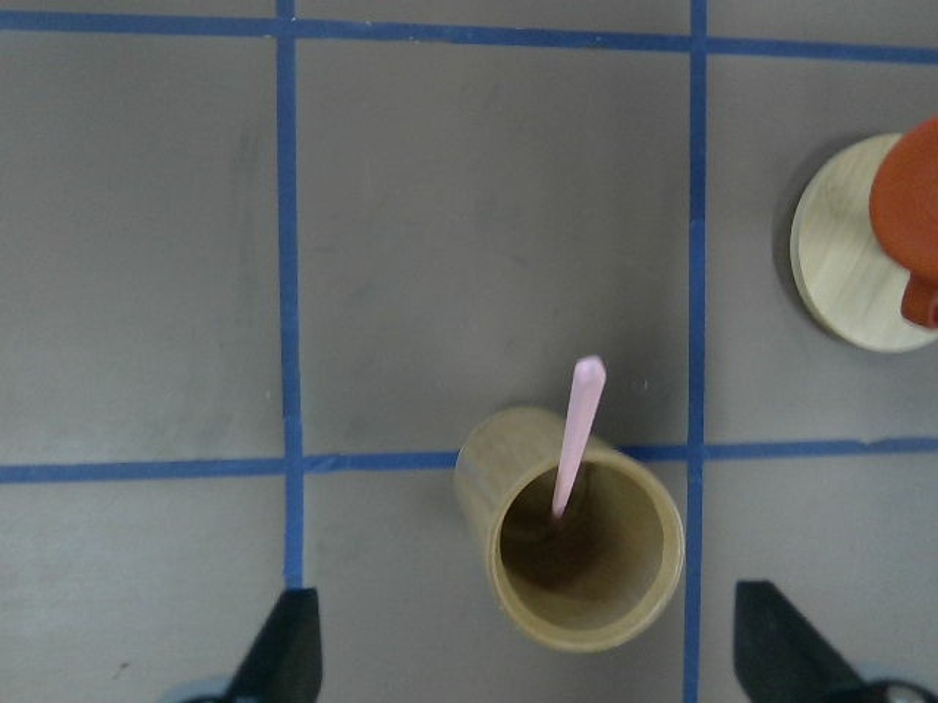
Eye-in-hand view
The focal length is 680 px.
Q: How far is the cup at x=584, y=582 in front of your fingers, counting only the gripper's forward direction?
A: 159 millimeters
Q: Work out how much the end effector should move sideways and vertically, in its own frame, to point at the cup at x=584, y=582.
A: 41 millimeters to the right, then 71 millimeters down
